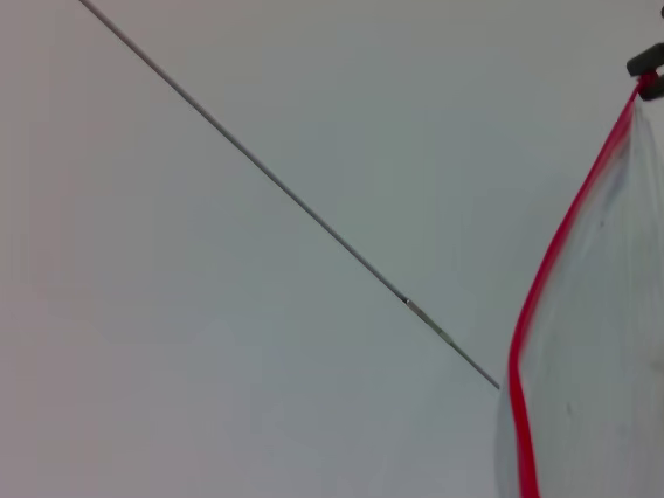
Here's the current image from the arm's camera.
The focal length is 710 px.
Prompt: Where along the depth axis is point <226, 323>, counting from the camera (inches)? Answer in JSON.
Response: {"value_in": 16}

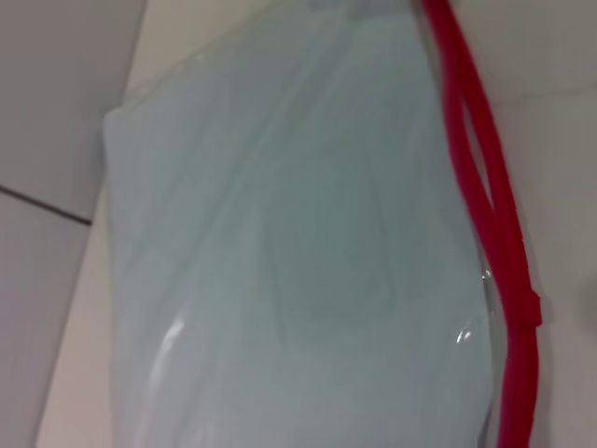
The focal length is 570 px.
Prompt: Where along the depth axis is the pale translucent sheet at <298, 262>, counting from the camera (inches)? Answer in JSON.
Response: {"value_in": 11}

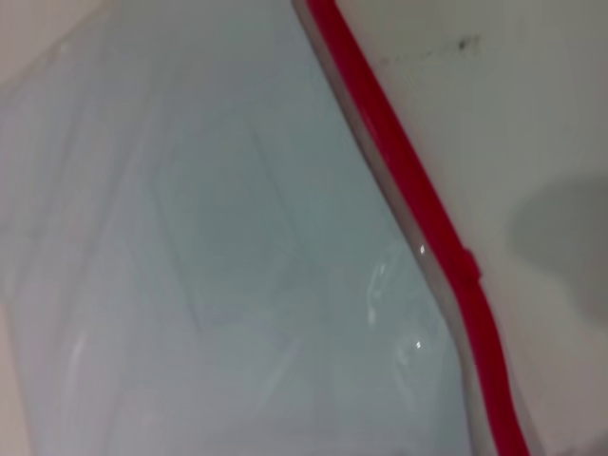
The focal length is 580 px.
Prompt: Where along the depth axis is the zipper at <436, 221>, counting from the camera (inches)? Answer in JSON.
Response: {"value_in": 9}

